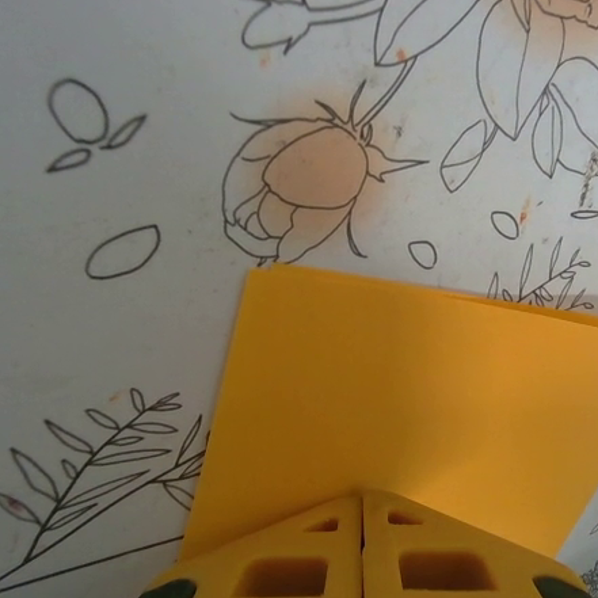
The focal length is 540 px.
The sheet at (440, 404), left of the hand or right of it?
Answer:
That's right.
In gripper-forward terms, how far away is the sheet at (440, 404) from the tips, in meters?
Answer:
Close to 0.005 meters.
